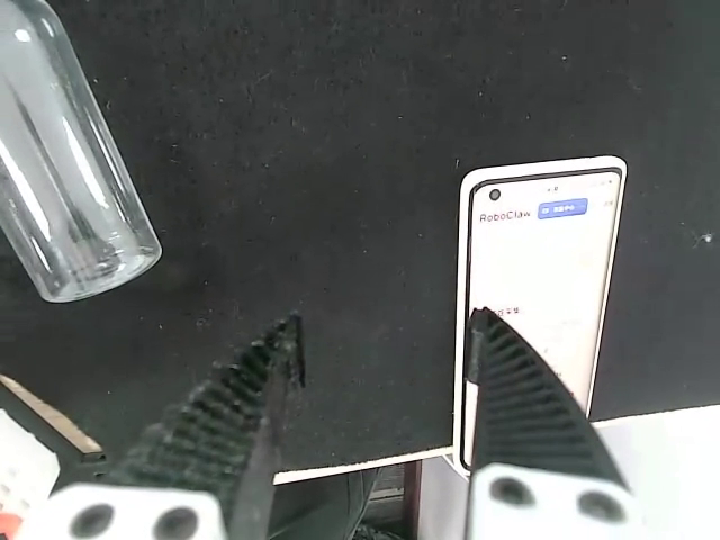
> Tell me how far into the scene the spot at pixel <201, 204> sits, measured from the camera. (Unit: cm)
about 19.8 cm
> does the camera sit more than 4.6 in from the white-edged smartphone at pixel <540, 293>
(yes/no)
yes
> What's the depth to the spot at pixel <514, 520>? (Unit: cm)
about 7.3 cm
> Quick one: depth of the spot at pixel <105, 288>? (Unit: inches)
about 6.6 in
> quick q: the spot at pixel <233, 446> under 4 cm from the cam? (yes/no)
no
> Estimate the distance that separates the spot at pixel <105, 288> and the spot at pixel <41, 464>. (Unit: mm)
about 103 mm
